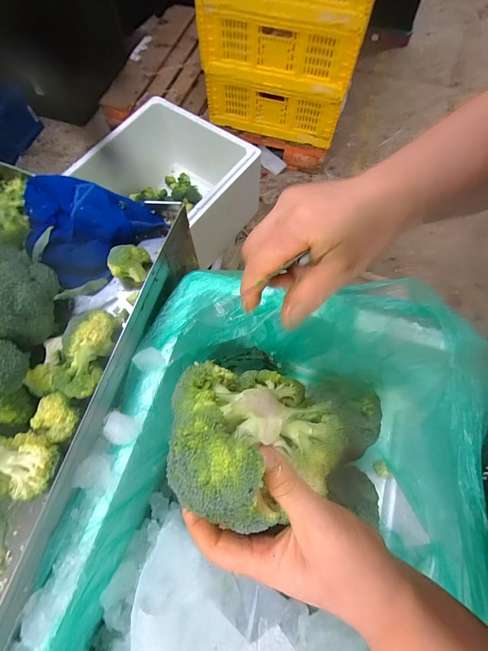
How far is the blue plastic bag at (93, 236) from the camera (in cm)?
39.8
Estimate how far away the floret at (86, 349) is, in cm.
32.0
